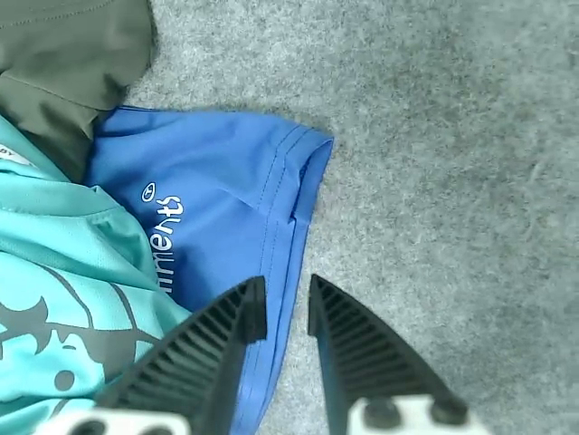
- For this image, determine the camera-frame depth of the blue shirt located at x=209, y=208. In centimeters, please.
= 23.9
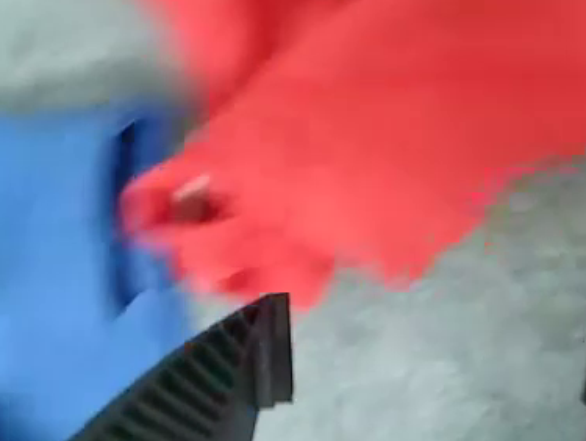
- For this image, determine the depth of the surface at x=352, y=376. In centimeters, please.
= 22.5
